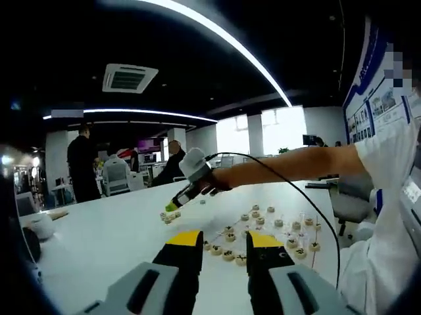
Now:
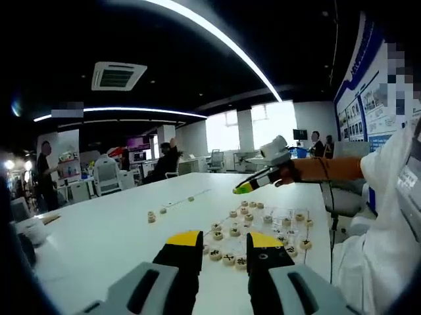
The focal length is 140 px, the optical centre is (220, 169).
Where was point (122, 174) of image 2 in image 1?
[132, 175]
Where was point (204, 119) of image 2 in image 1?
[215, 123]
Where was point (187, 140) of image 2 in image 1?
[197, 144]
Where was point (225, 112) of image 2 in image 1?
[236, 117]
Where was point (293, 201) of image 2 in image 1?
[302, 205]
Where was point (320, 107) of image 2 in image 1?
[330, 113]
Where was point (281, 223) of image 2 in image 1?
[292, 226]
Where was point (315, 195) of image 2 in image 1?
[323, 201]
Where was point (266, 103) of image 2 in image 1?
[276, 108]
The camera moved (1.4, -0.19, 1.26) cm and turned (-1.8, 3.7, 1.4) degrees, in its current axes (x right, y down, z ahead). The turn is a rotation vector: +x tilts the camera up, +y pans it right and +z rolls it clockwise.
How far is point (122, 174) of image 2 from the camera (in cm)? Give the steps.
Same point in image 1: (132, 175)
Lens distortion: too large to triangulate
Depth by eye ≈ 245.1 cm
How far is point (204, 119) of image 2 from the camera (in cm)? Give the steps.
Same point in image 1: (215, 123)
Lens distortion: small
Corrected for the turn = (215, 123) rotated by (1.8, -3.7, -1.4) degrees = (205, 118)
Shift in x = 205 - 204 = 1 px, too small to triangulate
Depth by eye ≈ 616.7 cm
